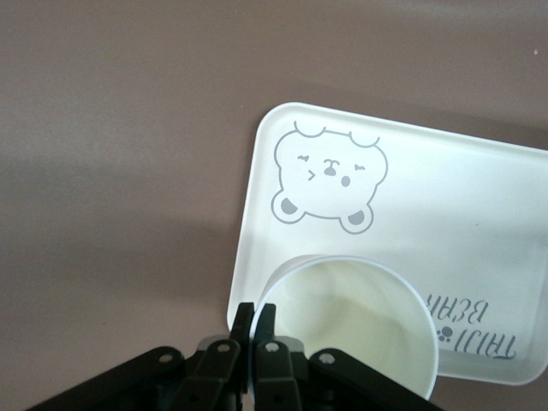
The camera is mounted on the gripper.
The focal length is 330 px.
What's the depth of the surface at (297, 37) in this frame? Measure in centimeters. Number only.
28.9
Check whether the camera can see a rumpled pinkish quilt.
Nope
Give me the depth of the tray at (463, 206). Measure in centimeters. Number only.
30.5
